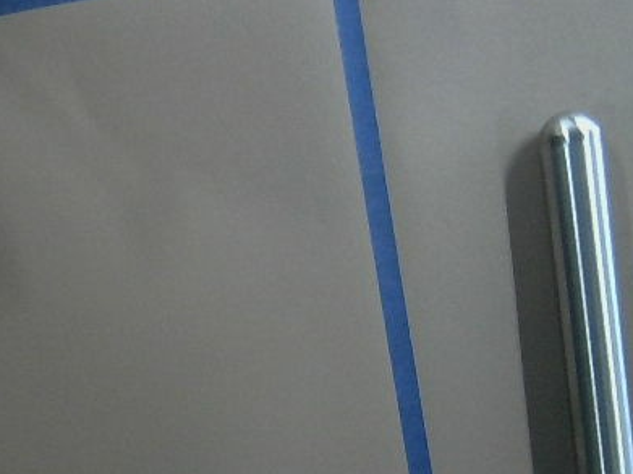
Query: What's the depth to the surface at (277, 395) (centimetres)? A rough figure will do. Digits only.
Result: 32
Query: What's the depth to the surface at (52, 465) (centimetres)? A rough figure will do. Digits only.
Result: 32
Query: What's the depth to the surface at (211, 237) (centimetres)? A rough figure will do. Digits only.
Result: 31
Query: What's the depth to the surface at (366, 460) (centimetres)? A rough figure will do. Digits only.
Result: 32
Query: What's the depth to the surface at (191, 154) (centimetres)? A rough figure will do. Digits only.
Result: 31
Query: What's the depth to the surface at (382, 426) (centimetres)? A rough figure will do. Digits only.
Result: 32
